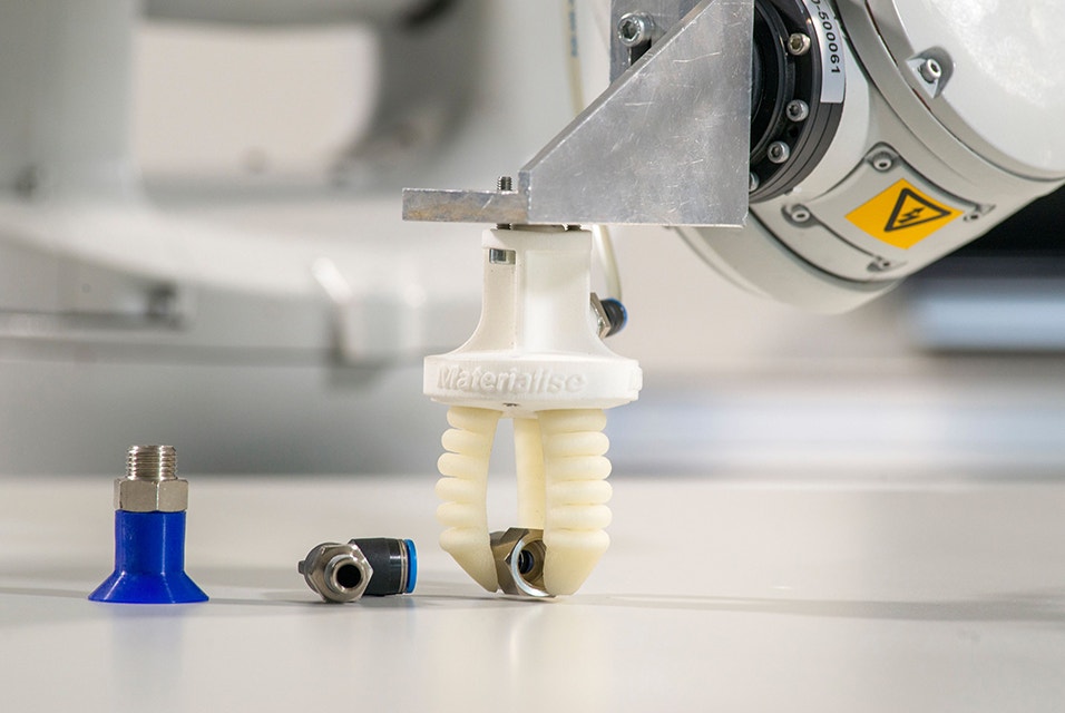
**Question:** Can you tell how far the flexible pneumatic finger at (x=574, y=496) is from the camera? [inches] Leave out the unit.
**Answer:** 17

**Question:** What depth does the camera see the blue suction cup at? [inches] Leave out the unit.
**Answer:** 17

**Question:** Tell me the distance from the viewpoint to the metal hex nut at (x=150, y=495). [inches] Leave out the unit.
**Answer:** 17

**Question:** how far away is the surface at (x=876, y=156) from the camera in this shot
[inches] Leave out the unit.
**Answer:** 19

**Question:** What's the z-distance of the surface at (x=756, y=41) from the camera? [inches] Leave out the unit.
**Answer:** 18

**Question:** distance camera the yellow warning sticker
[inches] Leave out the unit.
**Answer:** 20

